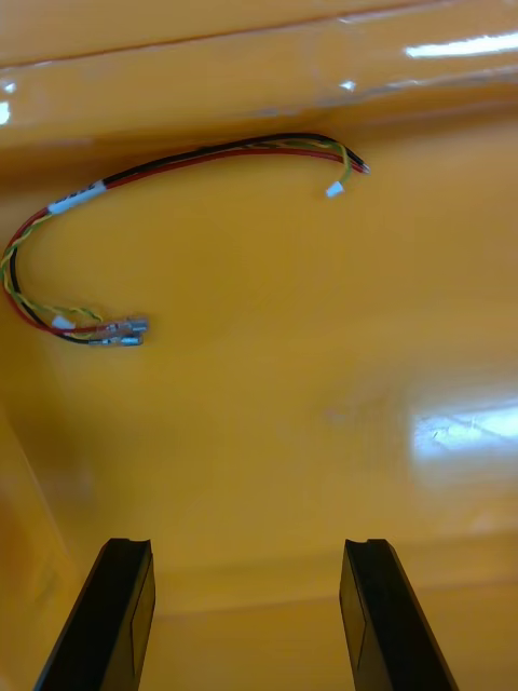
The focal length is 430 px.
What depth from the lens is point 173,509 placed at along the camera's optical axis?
23.3 centimetres

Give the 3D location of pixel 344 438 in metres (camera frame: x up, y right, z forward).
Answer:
(-0.048, 0.048, 0.216)

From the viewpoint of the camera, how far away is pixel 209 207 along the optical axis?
0.168m

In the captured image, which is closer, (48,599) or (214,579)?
(48,599)

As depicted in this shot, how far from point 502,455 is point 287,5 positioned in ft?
0.739

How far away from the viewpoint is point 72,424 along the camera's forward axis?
0.684 feet

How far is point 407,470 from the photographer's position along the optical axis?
0.226 metres

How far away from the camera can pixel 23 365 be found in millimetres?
194

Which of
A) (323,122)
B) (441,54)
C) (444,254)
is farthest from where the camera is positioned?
(444,254)

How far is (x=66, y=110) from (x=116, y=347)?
0.370 feet

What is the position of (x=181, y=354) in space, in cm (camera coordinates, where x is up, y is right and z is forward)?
(-0.4, -3.1, 19.4)

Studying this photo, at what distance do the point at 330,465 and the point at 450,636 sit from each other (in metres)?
0.127

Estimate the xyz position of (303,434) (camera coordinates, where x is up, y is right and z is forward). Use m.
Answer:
(-0.045, 0.027, 0.214)

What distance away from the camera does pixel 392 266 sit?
180mm

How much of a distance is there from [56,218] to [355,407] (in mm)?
157

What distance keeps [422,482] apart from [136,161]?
0.689 ft

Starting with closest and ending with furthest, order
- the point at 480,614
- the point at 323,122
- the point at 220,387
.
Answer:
1. the point at 323,122
2. the point at 220,387
3. the point at 480,614

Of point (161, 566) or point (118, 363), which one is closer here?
point (118, 363)

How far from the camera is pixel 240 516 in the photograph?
0.775 feet

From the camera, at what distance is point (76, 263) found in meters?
0.176

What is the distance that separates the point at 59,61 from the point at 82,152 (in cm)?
6.6

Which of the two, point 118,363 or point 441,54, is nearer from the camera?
point 441,54

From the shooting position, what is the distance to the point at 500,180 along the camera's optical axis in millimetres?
166
